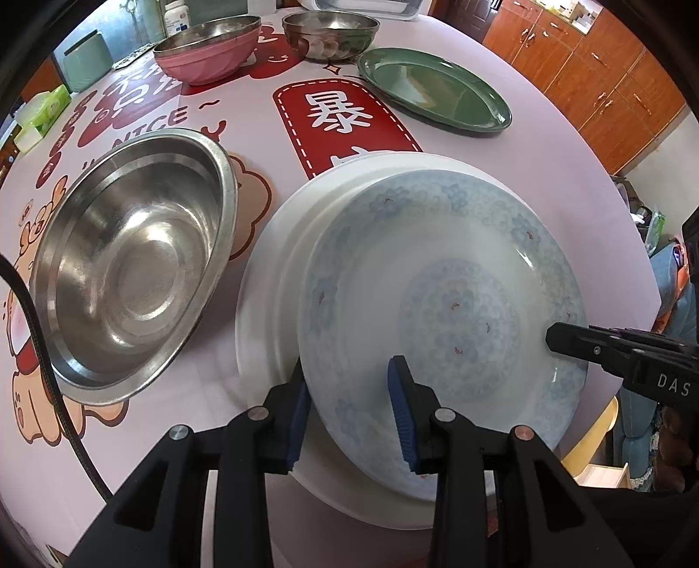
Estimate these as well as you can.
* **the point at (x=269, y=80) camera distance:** 203 mm
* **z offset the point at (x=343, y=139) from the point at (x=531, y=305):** 35 mm
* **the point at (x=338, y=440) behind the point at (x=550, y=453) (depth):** 47 mm
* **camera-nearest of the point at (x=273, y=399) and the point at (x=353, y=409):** the point at (x=273, y=399)
